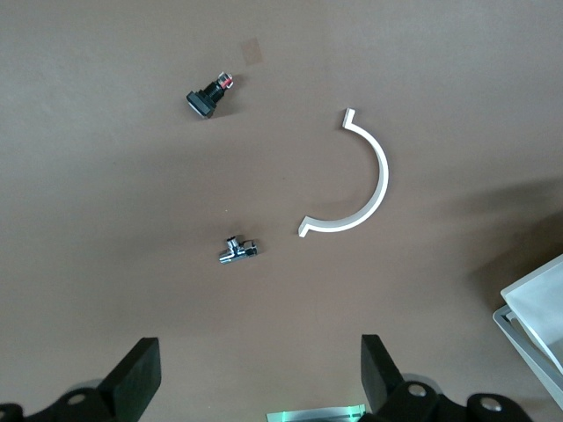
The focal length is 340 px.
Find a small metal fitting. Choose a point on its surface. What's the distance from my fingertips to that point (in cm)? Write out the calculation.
Where the fingertips would meet: pixel (262, 343), depth ≈ 16.4 cm
Small metal fitting: pixel (237, 251), depth ≈ 52.5 cm
Forward = object depth - fingertip depth = 52.5 - 16.4 = 36.1 cm
Right of the fingertips ≈ -6.1 cm
Down from the fingertips ≈ -0.7 cm
Straight-line distance = sqrt(forward^2 + right^2 + down^2) = sqrt(36.1^2 + (-6.1)^2 + (-0.7)^2) = 36.6 cm
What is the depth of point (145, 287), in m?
0.569
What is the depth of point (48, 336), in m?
0.609
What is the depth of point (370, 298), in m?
0.569
